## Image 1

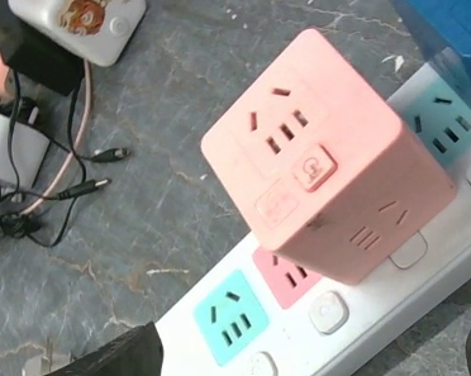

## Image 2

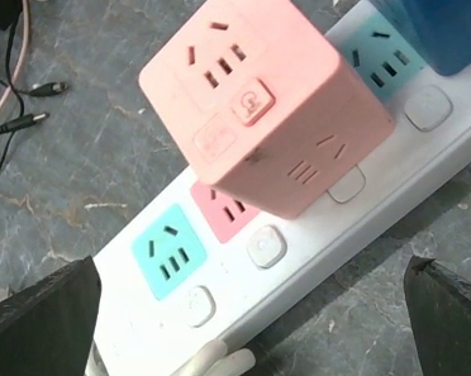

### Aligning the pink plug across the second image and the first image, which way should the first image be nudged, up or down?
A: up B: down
A

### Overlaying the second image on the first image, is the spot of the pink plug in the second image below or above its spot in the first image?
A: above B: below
A

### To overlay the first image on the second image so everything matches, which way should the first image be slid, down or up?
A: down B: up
B

